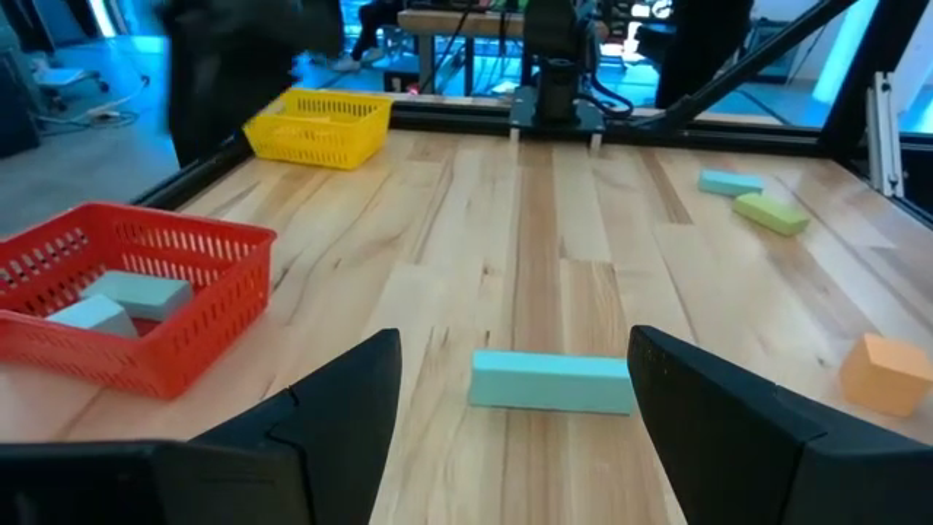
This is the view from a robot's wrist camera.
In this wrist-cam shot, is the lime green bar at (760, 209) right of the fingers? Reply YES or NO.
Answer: YES.
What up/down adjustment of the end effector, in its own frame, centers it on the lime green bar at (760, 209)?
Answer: Down by 4.7 centimeters.
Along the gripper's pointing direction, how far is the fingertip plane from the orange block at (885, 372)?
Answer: Roughly 12.7 centimeters.
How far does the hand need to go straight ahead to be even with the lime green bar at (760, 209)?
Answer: Roughly 35.0 centimeters.
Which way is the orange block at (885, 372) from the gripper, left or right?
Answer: Right.
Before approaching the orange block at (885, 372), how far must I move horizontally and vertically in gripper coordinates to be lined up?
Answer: Right by 21.8 centimeters / down by 8.8 centimeters.
